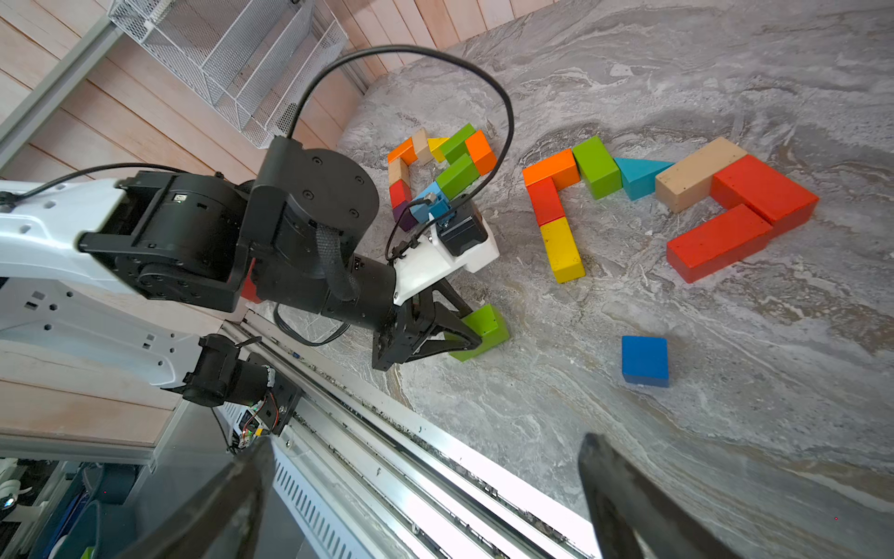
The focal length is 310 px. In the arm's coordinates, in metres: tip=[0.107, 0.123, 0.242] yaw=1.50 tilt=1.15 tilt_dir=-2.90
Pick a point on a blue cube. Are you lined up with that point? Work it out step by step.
Blue cube: at (644, 352)
Spot straight below the gripper: (589, 483)
Gap right in the picture ≈ 0.068 m
Gap up in the picture ≈ 0.082 m
Picture right, in the arm's axes = (cos(yaw), sin(yaw)) = (cos(1.50), sin(1.50)) = (0.071, 0.997)
Picture up, in the arm's axes = (-sin(yaw), cos(yaw)) = (-0.997, 0.071)
Move = gap right · picture right + gap up · picture up = 0.068 · (0.071, 0.997) + 0.082 · (-0.997, 0.071) = (-0.077, 0.074) m
Target = tip + move = (0.107, 0.123) + (-0.077, 0.074) = (0.030, 0.197) m
Length of the move = √((-0.077)² + 0.074²) = 0.107 m
Lined up (within 0.02 m)? 0.107 ≥ 0.02, so no
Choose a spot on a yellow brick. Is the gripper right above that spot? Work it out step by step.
Yellow brick: at (566, 264)
Spot straight below the gripper: (589, 483)
Gap right in the picture ≈ 0.030 m (measured in the arm's xy plane; from this camera angle, the point appears left of the landing spot)
Gap up in the picture ≈ 0.176 m
Picture right, in the arm's axes = (cos(yaw), sin(yaw)) = (cos(1.50), sin(1.50)) = (0.071, 0.997)
Picture up, in the arm's axes = (-sin(yaw), cos(yaw)) = (-0.997, 0.071)
Move = gap right · picture right + gap up · picture up = 0.030 · (0.071, 0.997) + 0.176 · (-0.997, 0.071) = (-0.173, 0.042) m
Target = tip + move = (0.107, 0.123) + (-0.173, 0.042) = (-0.066, 0.165) m
Length of the move = √((-0.173)² + 0.042²) = 0.178 m
Lined up (within 0.02 m)? 0.178 ≥ 0.02, so no
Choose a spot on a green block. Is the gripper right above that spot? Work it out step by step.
Green block: at (600, 173)
Spot straight below the gripper: (589, 483)
Gap right in the picture ≈ 0.087 m
Gap up in the picture ≈ 0.266 m
Picture right, in the arm's axes = (cos(yaw), sin(yaw)) = (cos(1.50), sin(1.50)) = (0.071, 0.997)
Picture up, in the arm's axes = (-sin(yaw), cos(yaw)) = (-0.997, 0.071)
Move = gap right · picture right + gap up · picture up = 0.087 · (0.071, 0.997) + 0.266 · (-0.997, 0.071) = (-0.259, 0.106) m
Target = tip + move = (0.107, 0.123) + (-0.259, 0.106) = (-0.152, 0.229) m
Length of the move = √((-0.259)² + 0.106²) = 0.280 m
Lined up (within 0.02 m)? 0.280 ≥ 0.02, so no
